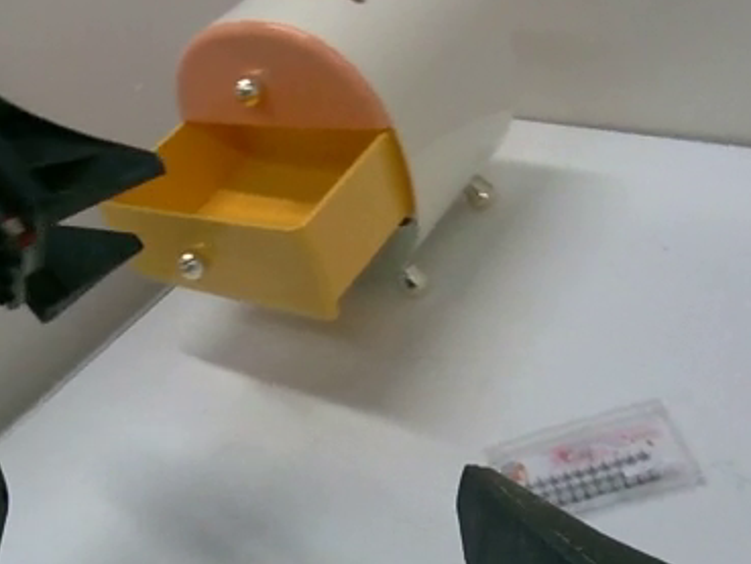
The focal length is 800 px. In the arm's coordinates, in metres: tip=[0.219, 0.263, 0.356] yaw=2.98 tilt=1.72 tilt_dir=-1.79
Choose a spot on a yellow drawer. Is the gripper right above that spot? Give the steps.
Yellow drawer: pixel (336, 206)
Where the gripper would land: below the picture
Error right in the picture ≈ -0.003 m
Error up in the picture ≈ 0.381 m
Picture right, in the arm's axes = (cos(yaw), sin(yaw)) = (cos(2.98), sin(2.98)) = (-0.987, 0.161)
Picture up, in the arm's axes = (-sin(yaw), cos(yaw)) = (-0.161, -0.987)
Move = error right × picture right + error up × picture up = -0.003 × (-0.987, 0.161) + 0.381 × (-0.161, -0.987) = (-0.058, -0.377) m
Target = tip + move = (0.219, 0.263) + (-0.058, -0.377) = (0.161, -0.114) m
Distance to move = √((-0.058)² + (-0.377)²) = 0.381 m
Lined up (within 0.02 m)? 0.381 ≥ 0.02, so no
